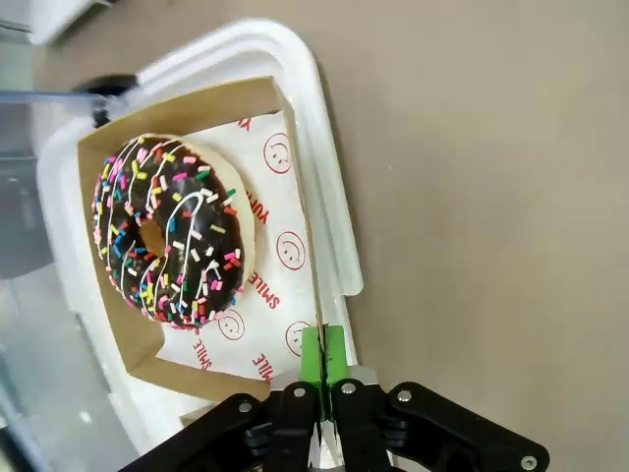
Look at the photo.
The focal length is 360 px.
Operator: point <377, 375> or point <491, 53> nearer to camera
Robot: point <491, 53>
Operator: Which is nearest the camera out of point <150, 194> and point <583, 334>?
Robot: point <150, 194>
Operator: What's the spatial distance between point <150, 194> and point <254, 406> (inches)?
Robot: 3.8 inches
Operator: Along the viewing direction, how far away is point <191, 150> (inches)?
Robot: 5.4 inches
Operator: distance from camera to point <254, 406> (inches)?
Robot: 3.8 inches
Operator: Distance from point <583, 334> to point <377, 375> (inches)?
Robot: 6.3 inches
